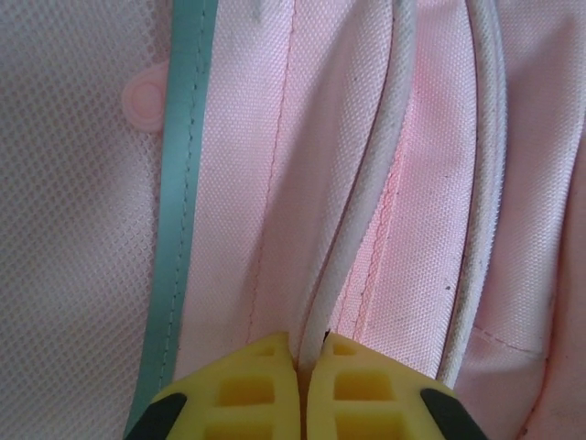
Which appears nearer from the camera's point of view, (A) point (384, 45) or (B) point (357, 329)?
(A) point (384, 45)

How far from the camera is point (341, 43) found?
77 mm

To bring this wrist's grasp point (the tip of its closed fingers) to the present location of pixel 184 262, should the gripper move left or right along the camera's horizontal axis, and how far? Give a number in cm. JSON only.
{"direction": "left", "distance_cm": 3.0}

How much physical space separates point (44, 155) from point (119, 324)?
4.5 centimetres

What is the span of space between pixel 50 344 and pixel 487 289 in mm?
117

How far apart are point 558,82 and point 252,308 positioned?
3.87 inches

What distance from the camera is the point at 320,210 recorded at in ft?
0.262

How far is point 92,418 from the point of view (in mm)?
93

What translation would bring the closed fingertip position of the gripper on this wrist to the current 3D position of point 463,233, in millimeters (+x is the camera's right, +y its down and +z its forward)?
(43, -31, 0)

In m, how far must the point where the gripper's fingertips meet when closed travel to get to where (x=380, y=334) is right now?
0.021

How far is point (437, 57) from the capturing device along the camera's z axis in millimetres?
88

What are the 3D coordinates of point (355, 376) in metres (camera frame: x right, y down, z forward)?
(0.012, 0.031, 0.071)

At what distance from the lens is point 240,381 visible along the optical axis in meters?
0.070

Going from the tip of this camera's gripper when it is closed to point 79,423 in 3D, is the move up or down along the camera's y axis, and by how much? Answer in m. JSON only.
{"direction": "down", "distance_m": 0.019}

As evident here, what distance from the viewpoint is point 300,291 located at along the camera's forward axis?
8.4cm

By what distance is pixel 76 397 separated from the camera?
92 mm

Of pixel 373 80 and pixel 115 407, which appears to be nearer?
pixel 373 80

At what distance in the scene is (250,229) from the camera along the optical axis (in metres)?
0.092

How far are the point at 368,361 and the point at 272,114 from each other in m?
0.060

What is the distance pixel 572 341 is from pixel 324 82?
94 mm

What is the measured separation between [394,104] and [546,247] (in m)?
0.060

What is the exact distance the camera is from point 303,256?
8.5cm

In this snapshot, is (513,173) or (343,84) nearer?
(343,84)

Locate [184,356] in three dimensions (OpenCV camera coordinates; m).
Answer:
(-0.030, 0.036, 0.095)

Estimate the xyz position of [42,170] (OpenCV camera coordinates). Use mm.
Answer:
(-61, -12, 84)
